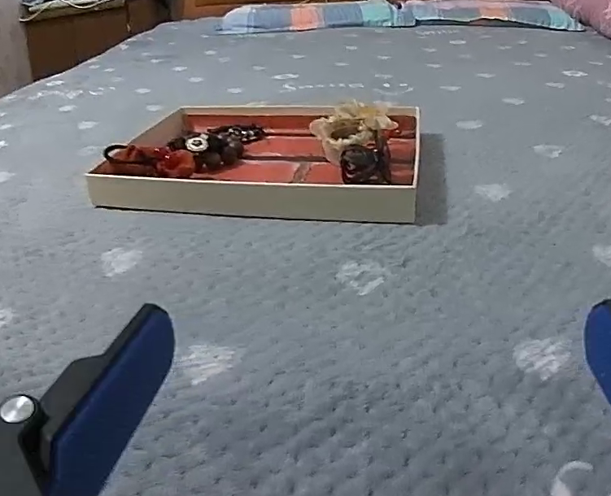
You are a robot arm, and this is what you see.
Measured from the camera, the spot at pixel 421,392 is 26.3cm away.
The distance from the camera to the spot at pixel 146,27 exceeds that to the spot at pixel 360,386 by 168.5cm.
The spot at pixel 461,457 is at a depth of 21.9cm.
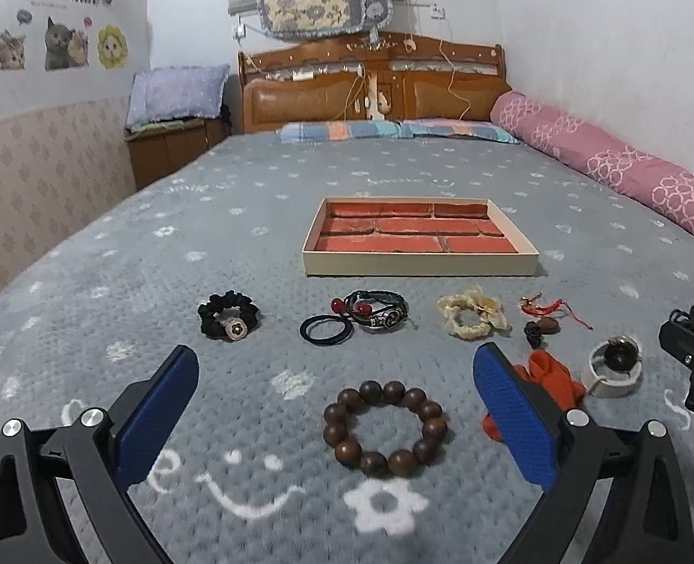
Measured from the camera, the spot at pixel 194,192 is 84.4cm away.
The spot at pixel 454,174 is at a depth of 94.6cm.
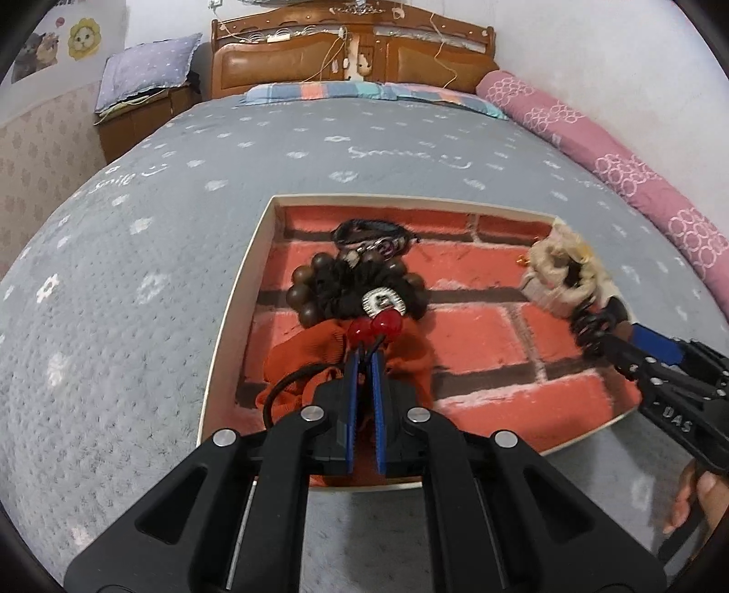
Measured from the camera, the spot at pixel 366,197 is 26.2cm away.
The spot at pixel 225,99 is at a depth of 106.4cm.
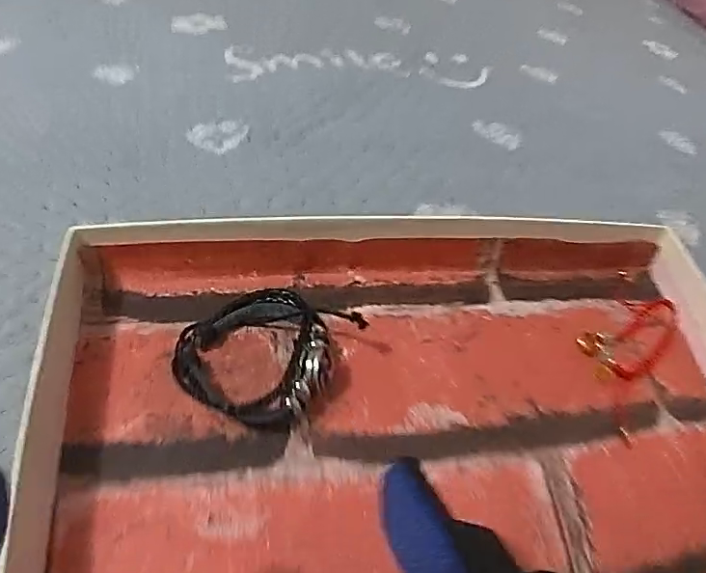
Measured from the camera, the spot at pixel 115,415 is 22.4cm away.
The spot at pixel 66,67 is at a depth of 44.6cm.
